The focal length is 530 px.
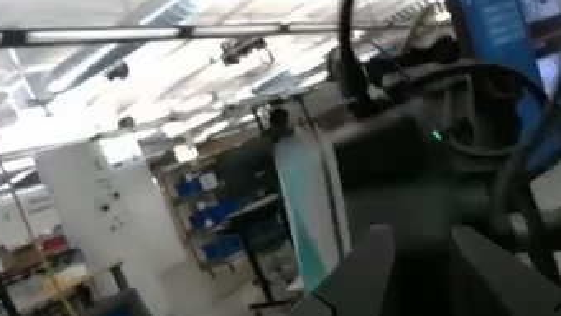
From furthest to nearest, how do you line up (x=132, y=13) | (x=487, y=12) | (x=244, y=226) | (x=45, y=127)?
1. (x=45, y=127)
2. (x=244, y=226)
3. (x=132, y=13)
4. (x=487, y=12)

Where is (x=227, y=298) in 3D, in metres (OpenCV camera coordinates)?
(-0.525, 1.477, 5.778)

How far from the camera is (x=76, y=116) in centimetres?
535.1

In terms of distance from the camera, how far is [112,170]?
214.56 inches

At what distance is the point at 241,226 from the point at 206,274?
49.92 inches

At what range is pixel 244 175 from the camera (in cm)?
477.5

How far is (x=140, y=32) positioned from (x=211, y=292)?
3.039 m

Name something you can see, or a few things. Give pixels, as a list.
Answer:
- knife (313, 209)

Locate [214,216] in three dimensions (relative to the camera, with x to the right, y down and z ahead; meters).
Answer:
(-0.631, 0.586, 5.550)

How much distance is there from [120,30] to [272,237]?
7.493 ft

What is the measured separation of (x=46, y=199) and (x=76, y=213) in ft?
0.878

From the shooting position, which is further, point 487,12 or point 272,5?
point 272,5

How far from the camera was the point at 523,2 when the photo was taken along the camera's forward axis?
0.782 m

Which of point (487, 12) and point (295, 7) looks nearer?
point (487, 12)

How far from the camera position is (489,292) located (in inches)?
2.89

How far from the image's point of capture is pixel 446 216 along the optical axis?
172mm

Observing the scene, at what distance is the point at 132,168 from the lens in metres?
5.549

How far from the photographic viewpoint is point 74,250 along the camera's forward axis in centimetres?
516.8
